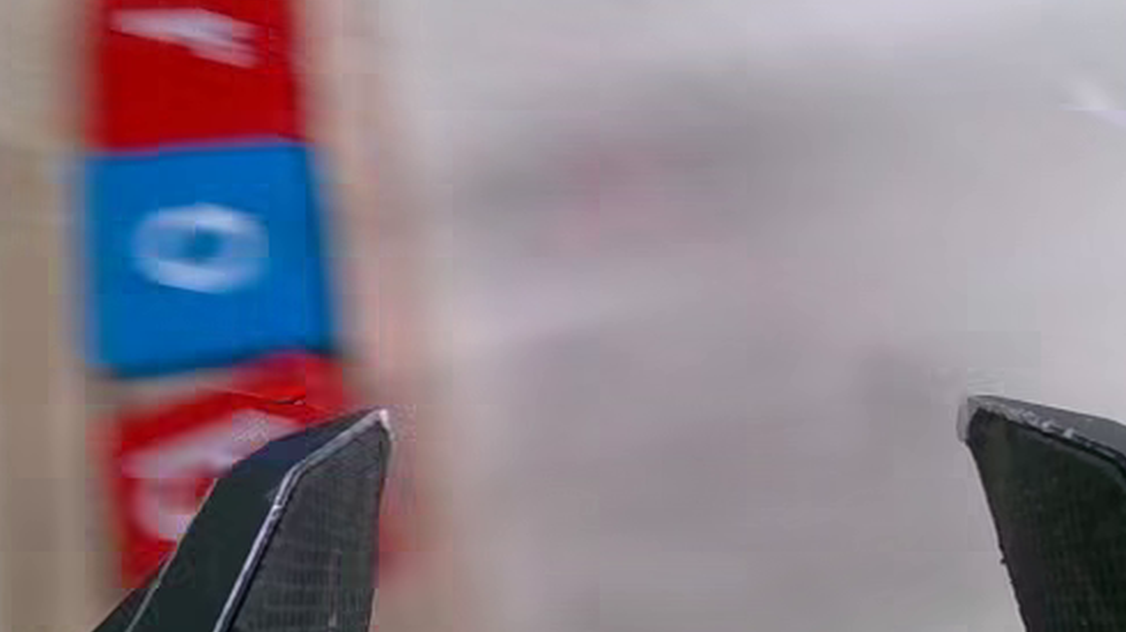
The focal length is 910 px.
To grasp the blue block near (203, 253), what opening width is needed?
3 centimetres.
